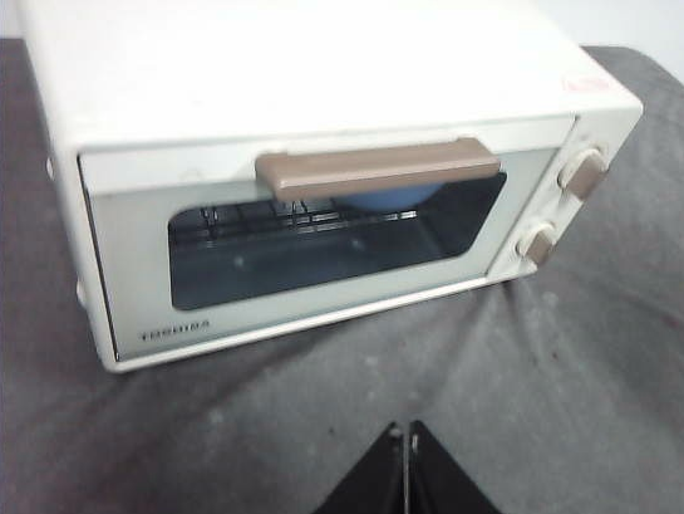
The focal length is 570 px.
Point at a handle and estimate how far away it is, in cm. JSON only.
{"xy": [345, 172], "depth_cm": 27.7}
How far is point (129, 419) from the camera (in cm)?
36.8
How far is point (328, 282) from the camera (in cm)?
39.7
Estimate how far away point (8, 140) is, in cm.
49.1
